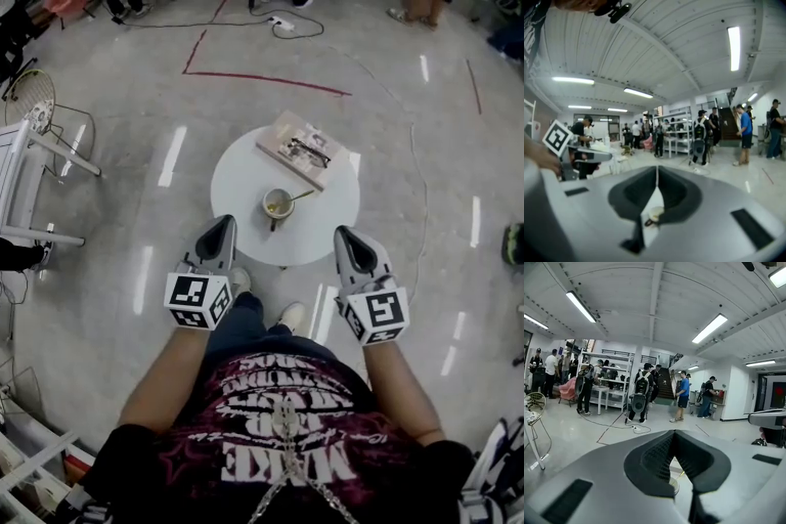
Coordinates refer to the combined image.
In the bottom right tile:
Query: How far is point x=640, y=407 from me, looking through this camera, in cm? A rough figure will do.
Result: 226 cm
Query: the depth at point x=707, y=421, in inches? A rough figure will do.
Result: 112 in
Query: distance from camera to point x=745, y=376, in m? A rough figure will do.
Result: 2.69 m
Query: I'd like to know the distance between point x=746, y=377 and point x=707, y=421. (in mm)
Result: 2882 mm
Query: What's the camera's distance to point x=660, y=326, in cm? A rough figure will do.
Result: 234 cm
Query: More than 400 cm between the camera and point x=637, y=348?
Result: no
